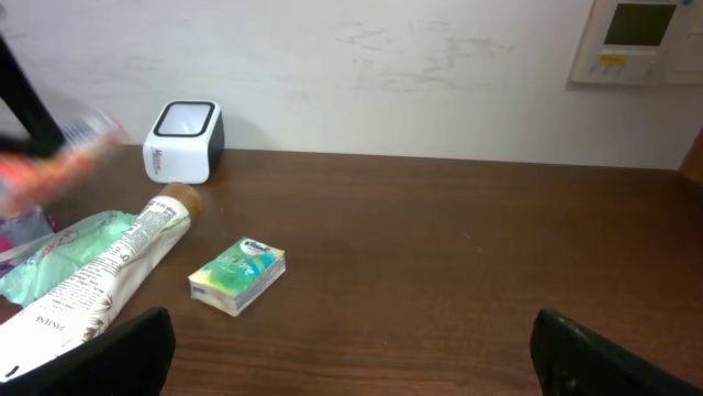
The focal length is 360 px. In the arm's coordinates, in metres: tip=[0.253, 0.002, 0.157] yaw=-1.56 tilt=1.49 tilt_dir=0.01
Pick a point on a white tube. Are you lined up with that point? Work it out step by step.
White tube: pixel (71, 314)
Spot straight below the gripper: below the picture
Offset right in the picture ≈ -0.206 m
Offset up in the picture ≈ 0.120 m
Picture right, in the arm's axes = (cos(yaw), sin(yaw)) = (cos(-1.56), sin(-1.56)) = (0.011, -1.000)
Picture up, in the arm's axes = (-sin(yaw), cos(yaw)) = (1.000, 0.011)
Move = offset right × picture right + offset up × picture up = -0.206 × (0.011, -1.000) + 0.120 × (1.000, 0.011) = (0.118, 0.207) m
New position = tip + move = (0.253, 0.002) + (0.118, 0.207) = (0.371, 0.209) m
Distance to move = √(0.118² + 0.207²) = 0.238 m
Lined up (within 0.02 m)? 0.238 ≥ 0.02, so no
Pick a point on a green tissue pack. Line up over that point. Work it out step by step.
Green tissue pack: pixel (227, 284)
Spot straight below the gripper: below the picture
Offset right in the picture ≈ -0.101 m
Offset up in the picture ≈ 0.161 m
Picture right, in the arm's axes = (cos(yaw), sin(yaw)) = (cos(-1.56), sin(-1.56)) = (0.011, -1.000)
Picture up, in the arm's axes = (-sin(yaw), cos(yaw)) = (1.000, 0.011)
Move = offset right × picture right + offset up × picture up = -0.101 × (0.011, -1.000) + 0.161 × (1.000, 0.011) = (0.160, 0.103) m
New position = tip + move = (0.253, 0.002) + (0.160, 0.103) = (0.413, 0.105) m
Distance to move = √(0.160² + 0.103²) = 0.190 m
Already lined up (within 0.02 m)? 0.190 ≥ 0.02, so no
